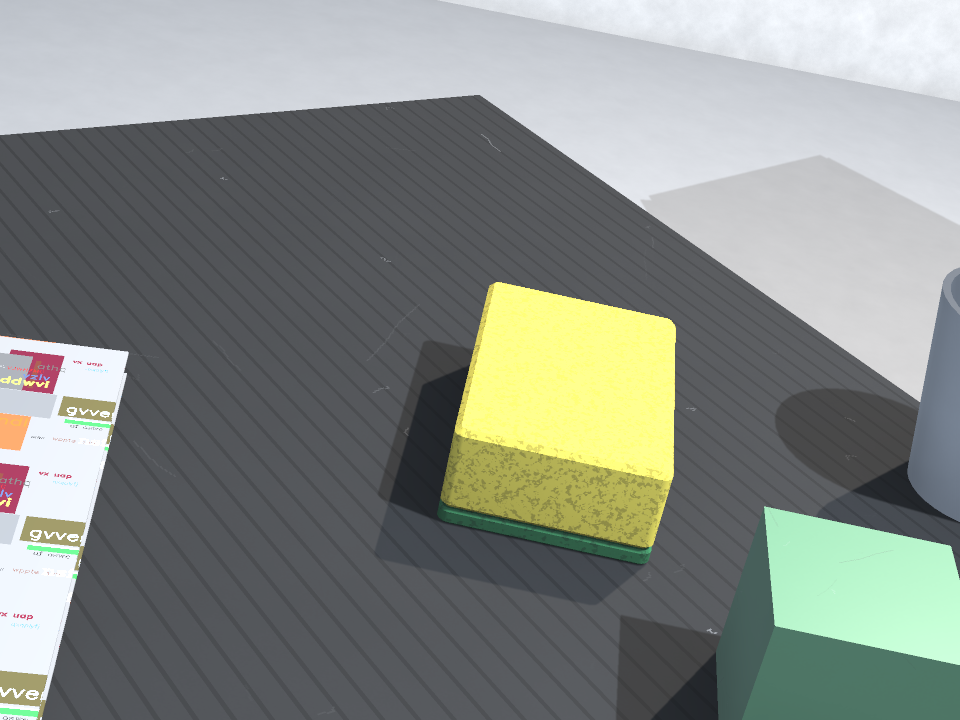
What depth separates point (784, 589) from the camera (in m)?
0.452

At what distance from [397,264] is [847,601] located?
0.307 metres

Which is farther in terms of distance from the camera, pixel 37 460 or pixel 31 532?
pixel 37 460

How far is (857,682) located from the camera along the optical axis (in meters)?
0.443

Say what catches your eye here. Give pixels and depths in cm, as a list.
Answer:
- sponge [565,425]: 54.3 cm

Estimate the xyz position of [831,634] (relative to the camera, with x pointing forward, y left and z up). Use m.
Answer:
(0.438, -0.095, -0.074)

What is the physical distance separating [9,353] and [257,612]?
0.486 ft

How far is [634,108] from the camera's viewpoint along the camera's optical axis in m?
3.042

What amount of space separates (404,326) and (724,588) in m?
0.184

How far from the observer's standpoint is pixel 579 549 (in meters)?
0.546

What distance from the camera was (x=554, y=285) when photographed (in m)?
0.714

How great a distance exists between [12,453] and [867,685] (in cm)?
27.3

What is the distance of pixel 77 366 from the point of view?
0.570 metres

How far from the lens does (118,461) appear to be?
54.3 centimetres

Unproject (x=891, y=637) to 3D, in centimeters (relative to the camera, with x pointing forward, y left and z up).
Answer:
(44.1, -11.2, -7.5)

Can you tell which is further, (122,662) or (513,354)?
(513,354)

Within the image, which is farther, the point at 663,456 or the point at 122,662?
the point at 663,456

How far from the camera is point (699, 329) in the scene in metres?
0.704
